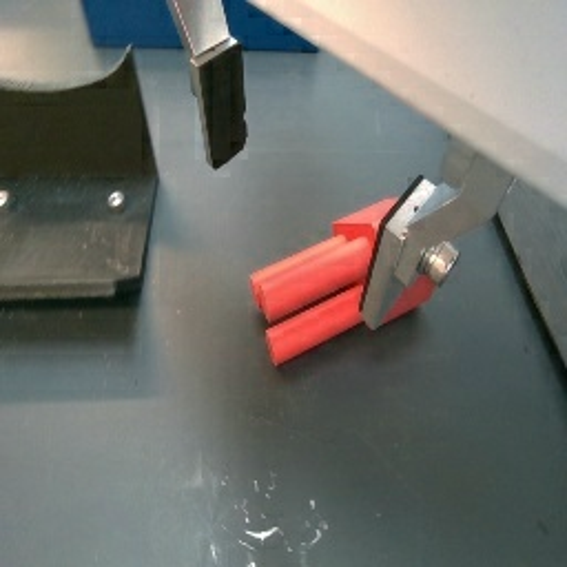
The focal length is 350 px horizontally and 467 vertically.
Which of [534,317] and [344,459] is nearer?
[344,459]

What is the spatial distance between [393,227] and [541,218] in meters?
0.182

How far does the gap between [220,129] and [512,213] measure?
0.686 feet

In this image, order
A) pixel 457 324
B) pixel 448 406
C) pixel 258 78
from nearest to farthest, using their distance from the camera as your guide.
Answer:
pixel 448 406, pixel 457 324, pixel 258 78

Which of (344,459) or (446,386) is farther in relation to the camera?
(446,386)

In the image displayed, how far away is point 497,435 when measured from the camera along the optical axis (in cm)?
18.4

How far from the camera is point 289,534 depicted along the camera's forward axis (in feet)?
0.519

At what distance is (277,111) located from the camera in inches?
12.02

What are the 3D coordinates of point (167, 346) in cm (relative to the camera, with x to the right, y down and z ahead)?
(-6.3, 2.7, 19.8)

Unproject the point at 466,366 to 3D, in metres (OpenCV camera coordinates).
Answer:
(0.111, 0.037, 0.201)

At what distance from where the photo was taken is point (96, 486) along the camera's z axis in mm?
163

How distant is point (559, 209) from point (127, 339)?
10.83 inches

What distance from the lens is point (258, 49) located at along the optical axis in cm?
35.1

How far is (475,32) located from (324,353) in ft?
0.512

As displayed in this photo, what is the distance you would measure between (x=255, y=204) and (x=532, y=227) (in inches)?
7.43

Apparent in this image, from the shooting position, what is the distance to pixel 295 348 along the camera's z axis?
0.616 ft

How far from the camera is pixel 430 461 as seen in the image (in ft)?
0.578

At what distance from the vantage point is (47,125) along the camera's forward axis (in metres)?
0.222

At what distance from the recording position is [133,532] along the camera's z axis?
0.510ft

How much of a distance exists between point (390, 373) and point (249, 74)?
0.820 ft

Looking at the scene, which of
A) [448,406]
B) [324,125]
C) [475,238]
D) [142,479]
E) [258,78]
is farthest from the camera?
[258,78]

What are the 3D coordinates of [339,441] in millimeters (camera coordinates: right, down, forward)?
(33, 62, 179)
